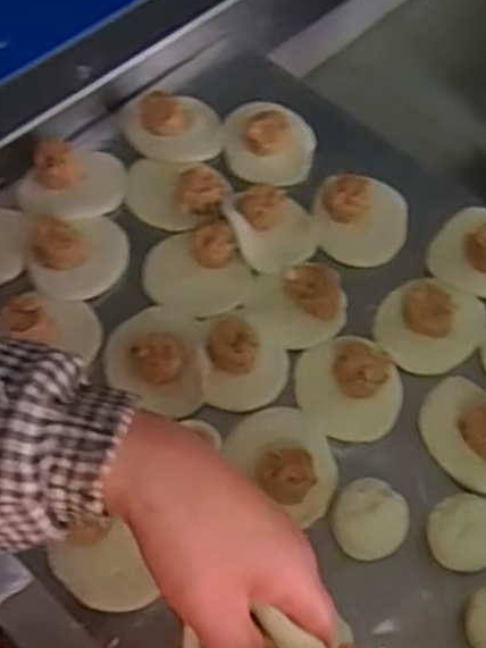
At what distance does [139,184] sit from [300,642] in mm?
497

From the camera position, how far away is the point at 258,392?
2.065 feet

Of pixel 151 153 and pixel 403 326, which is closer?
pixel 403 326

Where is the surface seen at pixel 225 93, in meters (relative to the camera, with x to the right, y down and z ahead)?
(-0.017, -0.248, 0.856)

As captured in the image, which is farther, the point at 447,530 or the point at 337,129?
the point at 337,129

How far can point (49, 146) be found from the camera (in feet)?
2.351

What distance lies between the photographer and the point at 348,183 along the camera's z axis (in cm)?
69.5

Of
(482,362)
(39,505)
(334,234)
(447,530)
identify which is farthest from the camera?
(334,234)

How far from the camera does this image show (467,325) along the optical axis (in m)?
0.647

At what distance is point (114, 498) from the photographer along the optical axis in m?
0.305

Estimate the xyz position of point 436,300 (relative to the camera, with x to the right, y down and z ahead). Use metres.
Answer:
(0.159, -0.019, 0.631)

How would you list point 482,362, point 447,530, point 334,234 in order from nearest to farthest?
1. point 447,530
2. point 482,362
3. point 334,234

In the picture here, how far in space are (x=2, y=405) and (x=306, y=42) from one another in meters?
1.702

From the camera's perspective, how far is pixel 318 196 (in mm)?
713

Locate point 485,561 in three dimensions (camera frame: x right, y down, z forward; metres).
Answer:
(0.171, 0.166, 0.540)

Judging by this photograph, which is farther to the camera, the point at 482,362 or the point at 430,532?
the point at 482,362

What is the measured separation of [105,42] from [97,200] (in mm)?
174

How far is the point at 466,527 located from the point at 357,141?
39.9cm

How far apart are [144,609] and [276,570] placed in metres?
0.262

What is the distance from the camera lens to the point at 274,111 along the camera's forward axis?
0.734 meters

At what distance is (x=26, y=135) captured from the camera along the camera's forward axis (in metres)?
0.727

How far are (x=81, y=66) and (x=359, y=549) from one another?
1.673ft

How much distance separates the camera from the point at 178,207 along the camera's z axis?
0.694 metres
